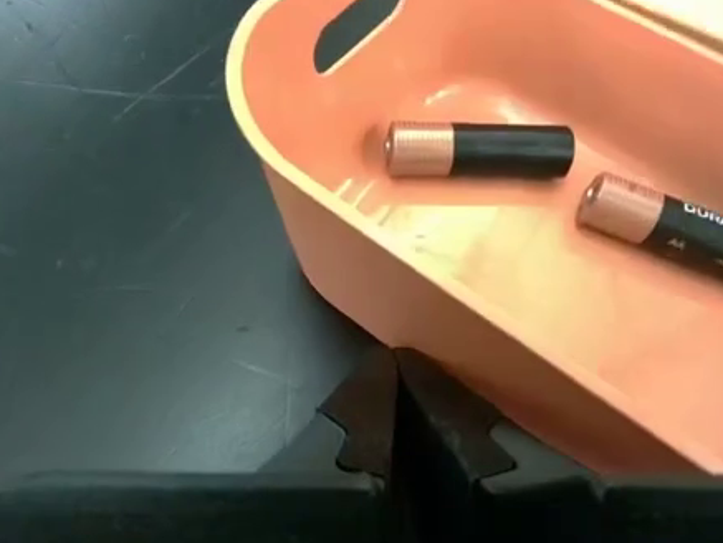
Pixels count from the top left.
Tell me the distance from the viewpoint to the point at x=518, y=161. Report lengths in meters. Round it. around 0.12 meters
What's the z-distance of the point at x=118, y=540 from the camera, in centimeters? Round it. around 3 centimeters
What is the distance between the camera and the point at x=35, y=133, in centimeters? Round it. around 15 centimeters
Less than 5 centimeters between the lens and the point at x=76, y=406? no
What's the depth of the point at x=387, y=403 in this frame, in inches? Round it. around 3 inches
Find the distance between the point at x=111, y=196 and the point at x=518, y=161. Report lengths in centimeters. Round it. around 11 centimeters
